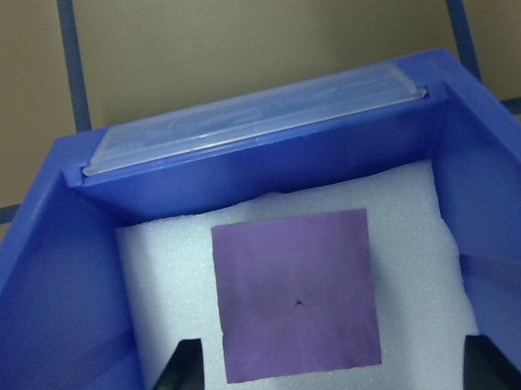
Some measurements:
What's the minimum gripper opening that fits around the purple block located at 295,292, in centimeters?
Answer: 6cm
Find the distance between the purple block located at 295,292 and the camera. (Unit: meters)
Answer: 0.16m
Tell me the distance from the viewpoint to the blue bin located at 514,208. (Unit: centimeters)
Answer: 15cm
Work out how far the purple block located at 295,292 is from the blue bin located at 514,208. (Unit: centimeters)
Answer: 8cm
